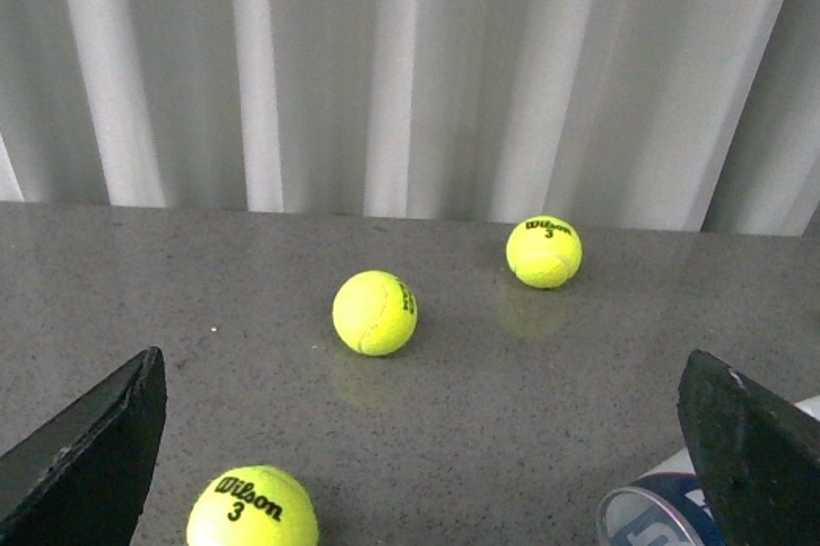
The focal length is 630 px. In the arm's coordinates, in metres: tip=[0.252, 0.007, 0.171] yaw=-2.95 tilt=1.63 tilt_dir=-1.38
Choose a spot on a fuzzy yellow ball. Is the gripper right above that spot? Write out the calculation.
Fuzzy yellow ball: pixel (254, 524)
Spot straight below the gripper: below the picture
Error right in the picture ≈ -0.055 m
Error up in the picture ≈ 0.132 m
Picture right, in the arm's axes = (cos(yaw), sin(yaw)) = (cos(-2.95), sin(-2.95)) = (-0.982, -0.190)
Picture up, in the arm's axes = (-sin(yaw), cos(yaw)) = (0.190, -0.982)
Move = error right * picture right + error up * picture up = -0.055 * (-0.982, -0.190) + 0.132 * (0.190, -0.982) = (0.079, -0.119) m
New position = tip + move = (0.252, 0.007) + (0.079, -0.119) = (0.331, -0.112) m
Length of the move = sqrt(0.079^2 + (-0.119)^2) = 0.143 m
Lined up (within 0.02 m)? 0.143 >= 0.02, so no
